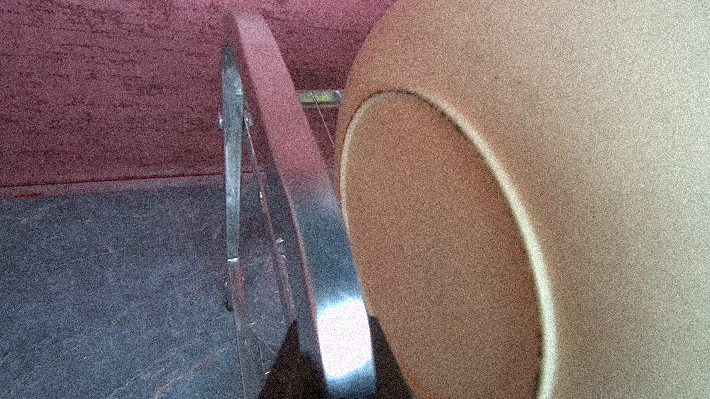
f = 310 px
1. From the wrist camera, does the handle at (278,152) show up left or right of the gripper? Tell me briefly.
Going by the photo, left.
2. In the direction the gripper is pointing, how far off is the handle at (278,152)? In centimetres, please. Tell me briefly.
About 0.7 cm along the axis.
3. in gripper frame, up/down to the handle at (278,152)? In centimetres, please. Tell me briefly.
Jog 5.5 cm up.
